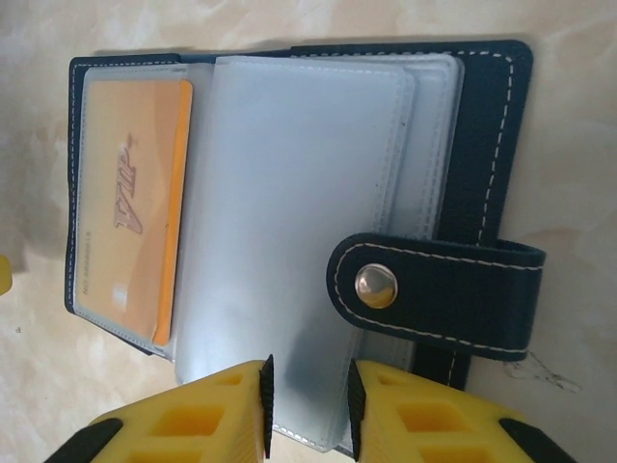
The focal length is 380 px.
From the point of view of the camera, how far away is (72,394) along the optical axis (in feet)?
0.570

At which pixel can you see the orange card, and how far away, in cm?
(129,208), 13.0 cm

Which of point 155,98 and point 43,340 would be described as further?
point 43,340

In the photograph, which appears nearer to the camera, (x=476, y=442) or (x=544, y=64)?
(x=476, y=442)

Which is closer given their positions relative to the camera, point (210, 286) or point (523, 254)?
point (523, 254)

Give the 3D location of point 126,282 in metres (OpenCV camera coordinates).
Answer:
(-0.064, 0.016, 0.133)

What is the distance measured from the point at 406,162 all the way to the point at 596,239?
4.1cm

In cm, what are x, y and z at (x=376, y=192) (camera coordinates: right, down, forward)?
(1.6, -1.0, 8.7)

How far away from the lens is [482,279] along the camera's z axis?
7.3 cm

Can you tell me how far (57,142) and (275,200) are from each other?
5.09 inches

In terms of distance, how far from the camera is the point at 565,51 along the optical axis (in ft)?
0.249

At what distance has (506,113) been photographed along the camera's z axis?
0.079 metres

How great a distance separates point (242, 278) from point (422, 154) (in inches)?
2.27

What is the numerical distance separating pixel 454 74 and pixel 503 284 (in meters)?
0.045

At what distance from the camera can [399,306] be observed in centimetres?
8.1

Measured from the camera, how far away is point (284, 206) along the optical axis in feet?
0.324

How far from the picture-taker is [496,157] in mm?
80

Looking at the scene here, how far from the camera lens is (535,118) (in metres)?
0.079
